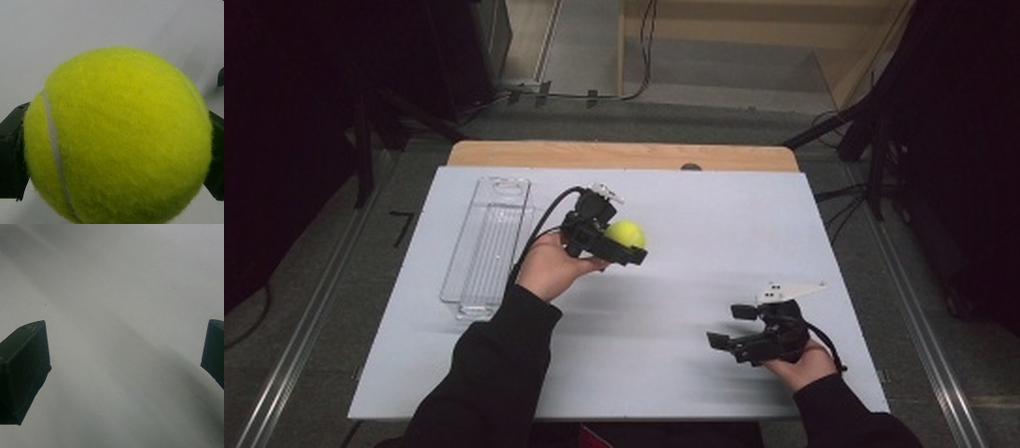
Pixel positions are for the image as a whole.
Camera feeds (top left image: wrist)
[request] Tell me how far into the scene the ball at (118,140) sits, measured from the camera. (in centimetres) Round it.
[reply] The camera sees the ball at (118,140) at a depth of 5 cm.
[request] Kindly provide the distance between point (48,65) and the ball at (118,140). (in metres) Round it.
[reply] Going straight from point (48,65) to the ball at (118,140) covers 0.19 m.
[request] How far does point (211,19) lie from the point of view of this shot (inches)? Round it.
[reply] Point (211,19) is at a depth of 14 in.
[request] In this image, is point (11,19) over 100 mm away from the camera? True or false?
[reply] true
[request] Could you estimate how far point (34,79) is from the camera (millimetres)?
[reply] From where the picture was taken, point (34,79) is about 202 mm away.
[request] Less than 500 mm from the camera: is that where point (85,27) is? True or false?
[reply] true
